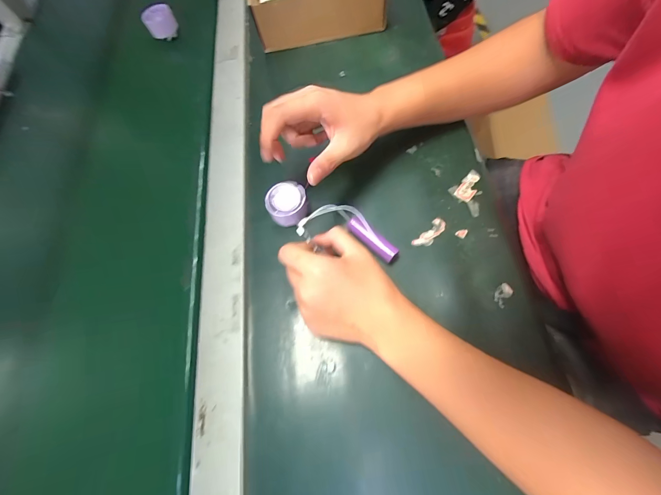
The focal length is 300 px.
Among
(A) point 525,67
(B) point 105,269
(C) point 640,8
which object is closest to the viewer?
(C) point 640,8

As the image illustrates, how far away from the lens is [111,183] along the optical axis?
71.0 centimetres

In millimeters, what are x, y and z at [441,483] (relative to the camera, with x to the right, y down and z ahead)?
(234, 495, 624)

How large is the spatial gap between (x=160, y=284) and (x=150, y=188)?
0.268m

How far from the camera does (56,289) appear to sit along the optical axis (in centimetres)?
71.4

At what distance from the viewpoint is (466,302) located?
31.2 cm

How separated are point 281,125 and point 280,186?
83 millimetres

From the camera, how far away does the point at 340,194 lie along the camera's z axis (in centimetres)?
37.9

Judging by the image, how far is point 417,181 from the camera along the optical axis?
14.60 inches

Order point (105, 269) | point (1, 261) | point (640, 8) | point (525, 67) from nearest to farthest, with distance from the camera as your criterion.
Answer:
point (640, 8) → point (525, 67) → point (1, 261) → point (105, 269)

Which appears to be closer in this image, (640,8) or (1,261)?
(640,8)

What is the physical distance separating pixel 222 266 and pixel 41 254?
0.626 metres

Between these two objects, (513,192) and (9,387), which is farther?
(9,387)

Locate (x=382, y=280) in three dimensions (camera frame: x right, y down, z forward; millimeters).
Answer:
(48, 30, 272)

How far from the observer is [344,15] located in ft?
1.484

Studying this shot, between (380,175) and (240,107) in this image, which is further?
(240,107)

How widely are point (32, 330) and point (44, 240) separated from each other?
20.9 centimetres

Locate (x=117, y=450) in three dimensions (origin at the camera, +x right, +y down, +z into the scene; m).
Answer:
(-0.498, 0.476, 0.702)

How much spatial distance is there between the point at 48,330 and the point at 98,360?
13.0 cm

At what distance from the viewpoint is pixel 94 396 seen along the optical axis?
0.733 m

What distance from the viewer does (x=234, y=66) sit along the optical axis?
0.477 m

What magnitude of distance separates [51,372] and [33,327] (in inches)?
4.46

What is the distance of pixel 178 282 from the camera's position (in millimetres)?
864
